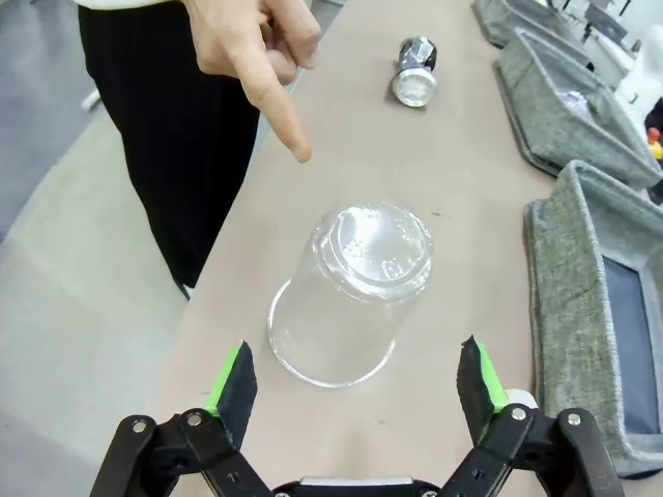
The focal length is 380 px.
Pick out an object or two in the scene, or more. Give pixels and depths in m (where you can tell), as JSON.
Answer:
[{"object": "upturned clear plastic cup", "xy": [352, 291]}, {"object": "dark crushed can", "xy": [416, 72], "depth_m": 0.378}]

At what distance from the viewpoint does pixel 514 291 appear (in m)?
0.31

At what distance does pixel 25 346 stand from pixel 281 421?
124.5 centimetres

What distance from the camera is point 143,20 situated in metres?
0.32

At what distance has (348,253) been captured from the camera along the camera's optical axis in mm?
159

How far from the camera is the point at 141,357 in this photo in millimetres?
1017

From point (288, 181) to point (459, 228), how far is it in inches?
6.25

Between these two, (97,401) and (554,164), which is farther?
(97,401)

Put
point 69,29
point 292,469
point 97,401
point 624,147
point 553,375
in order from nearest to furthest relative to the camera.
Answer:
point 292,469, point 553,375, point 624,147, point 97,401, point 69,29

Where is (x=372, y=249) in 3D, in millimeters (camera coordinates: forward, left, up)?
(163, -16, 3)

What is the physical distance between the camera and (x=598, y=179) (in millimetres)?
318

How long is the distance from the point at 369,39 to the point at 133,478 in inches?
22.46

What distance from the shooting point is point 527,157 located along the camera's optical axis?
1.349ft

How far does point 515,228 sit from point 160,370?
103.8 cm

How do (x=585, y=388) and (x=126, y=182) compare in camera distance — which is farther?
(x=126, y=182)

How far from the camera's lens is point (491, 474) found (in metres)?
0.07

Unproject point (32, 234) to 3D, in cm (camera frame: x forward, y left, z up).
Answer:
(111.6, 117.7, 7.9)

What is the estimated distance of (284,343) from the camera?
24.3 cm
